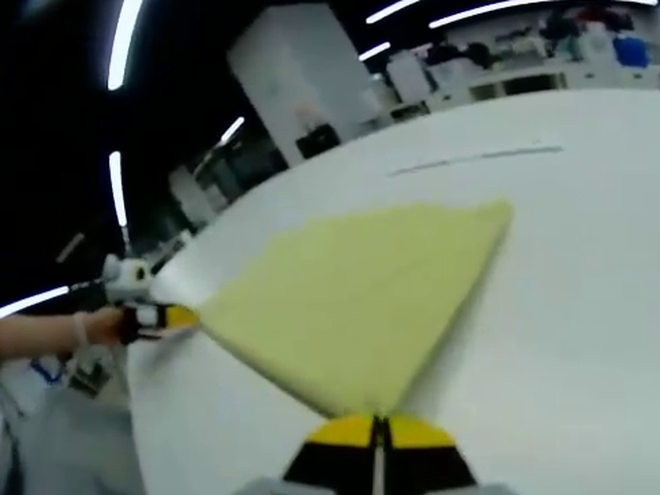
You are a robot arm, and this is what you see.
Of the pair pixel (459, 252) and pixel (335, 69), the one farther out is pixel (335, 69).
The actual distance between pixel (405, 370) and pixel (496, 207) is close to 7 inches.
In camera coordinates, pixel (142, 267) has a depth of 16 inches.
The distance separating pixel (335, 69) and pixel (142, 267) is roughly 121 inches.
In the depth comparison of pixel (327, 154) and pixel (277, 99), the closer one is pixel (327, 154).
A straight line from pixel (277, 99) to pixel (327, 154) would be 81 inches long.
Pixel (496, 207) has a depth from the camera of 9 inches.
